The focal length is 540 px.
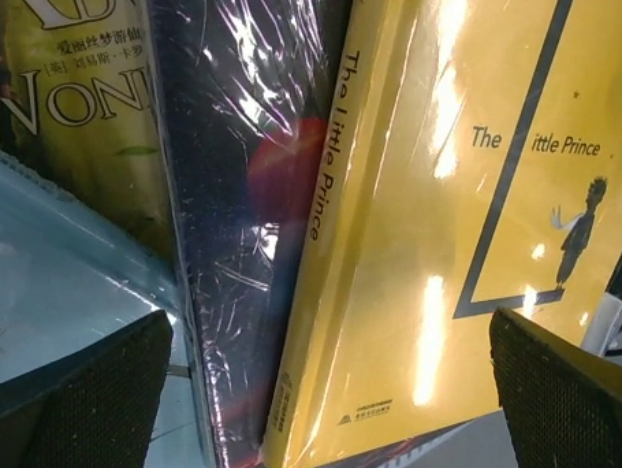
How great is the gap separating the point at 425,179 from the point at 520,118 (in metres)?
0.035

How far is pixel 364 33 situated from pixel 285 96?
0.94 inches

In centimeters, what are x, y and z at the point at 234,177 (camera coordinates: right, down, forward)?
(-1.9, -1.4, 13.6)

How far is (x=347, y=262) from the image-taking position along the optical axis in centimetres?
14.6

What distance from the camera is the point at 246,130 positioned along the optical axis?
13.2 centimetres

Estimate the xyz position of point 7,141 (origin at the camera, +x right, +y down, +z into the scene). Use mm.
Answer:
(-81, -25, 146)

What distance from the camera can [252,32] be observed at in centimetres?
12.2

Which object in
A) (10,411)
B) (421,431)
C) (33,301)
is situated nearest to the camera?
(10,411)

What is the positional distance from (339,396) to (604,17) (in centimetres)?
13.7

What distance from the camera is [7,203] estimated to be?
0.134m

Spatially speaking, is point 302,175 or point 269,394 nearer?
point 302,175

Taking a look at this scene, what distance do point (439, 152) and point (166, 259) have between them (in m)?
0.089

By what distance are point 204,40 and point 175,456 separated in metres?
0.159

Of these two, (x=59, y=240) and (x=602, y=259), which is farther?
(x=602, y=259)

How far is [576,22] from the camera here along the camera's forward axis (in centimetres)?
14.6

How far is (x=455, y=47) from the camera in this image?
0.130m

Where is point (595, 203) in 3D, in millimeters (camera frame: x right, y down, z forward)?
(103, -11, 190)

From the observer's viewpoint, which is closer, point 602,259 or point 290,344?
point 290,344

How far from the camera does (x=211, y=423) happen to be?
16.9 centimetres

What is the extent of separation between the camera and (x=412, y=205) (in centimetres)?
14.6

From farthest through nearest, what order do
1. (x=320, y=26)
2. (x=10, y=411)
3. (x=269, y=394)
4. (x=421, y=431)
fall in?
1. (x=421, y=431)
2. (x=269, y=394)
3. (x=320, y=26)
4. (x=10, y=411)

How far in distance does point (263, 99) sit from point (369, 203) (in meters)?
0.037

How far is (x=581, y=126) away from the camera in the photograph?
167 millimetres
